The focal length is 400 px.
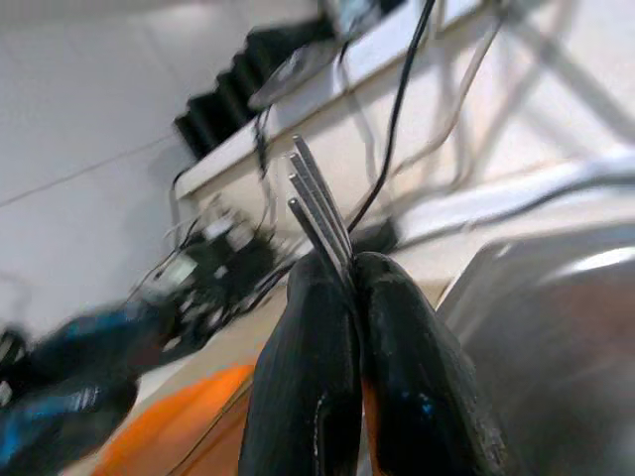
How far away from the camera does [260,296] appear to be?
0.612 m

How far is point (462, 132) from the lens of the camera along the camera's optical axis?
44.0 cm

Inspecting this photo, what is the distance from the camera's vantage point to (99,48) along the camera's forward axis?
0.849 meters

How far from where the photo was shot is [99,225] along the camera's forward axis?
804 mm

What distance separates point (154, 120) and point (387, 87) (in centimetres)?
63.0

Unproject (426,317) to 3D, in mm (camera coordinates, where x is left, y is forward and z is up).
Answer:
(-18, 67, -14)

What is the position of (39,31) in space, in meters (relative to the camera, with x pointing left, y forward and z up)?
(0.555, 0.802, 0.405)

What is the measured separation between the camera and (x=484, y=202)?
45.0 centimetres

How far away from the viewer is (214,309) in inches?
24.74

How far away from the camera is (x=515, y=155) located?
416mm

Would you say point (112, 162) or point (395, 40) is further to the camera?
point (112, 162)

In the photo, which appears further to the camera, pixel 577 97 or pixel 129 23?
pixel 129 23

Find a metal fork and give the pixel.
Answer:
[317, 213]

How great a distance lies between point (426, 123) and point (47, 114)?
29.36 inches

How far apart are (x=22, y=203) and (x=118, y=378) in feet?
2.592

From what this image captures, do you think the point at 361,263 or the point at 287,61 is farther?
the point at 287,61

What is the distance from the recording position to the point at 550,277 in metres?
0.314

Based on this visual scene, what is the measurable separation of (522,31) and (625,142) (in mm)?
135
